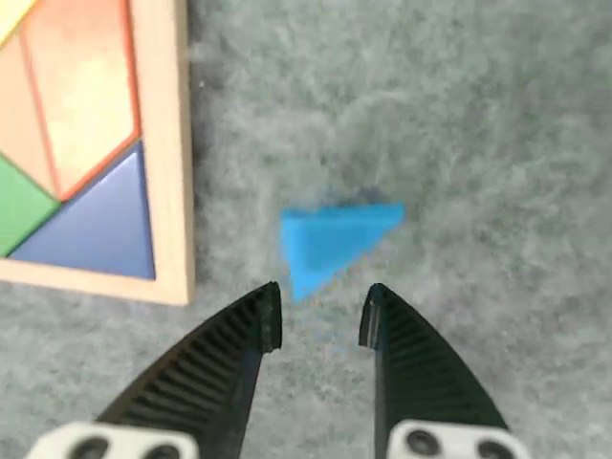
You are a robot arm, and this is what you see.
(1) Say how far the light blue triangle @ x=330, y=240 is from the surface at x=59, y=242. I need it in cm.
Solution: 8.4 centimeters
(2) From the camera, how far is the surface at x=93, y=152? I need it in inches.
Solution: 4.6 inches
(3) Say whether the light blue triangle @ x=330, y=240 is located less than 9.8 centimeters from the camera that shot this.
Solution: No
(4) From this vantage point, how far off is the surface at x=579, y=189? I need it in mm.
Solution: 121 millimeters
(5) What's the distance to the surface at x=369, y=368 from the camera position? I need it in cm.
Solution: 16.8 centimeters
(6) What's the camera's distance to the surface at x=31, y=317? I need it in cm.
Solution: 16.8 centimeters
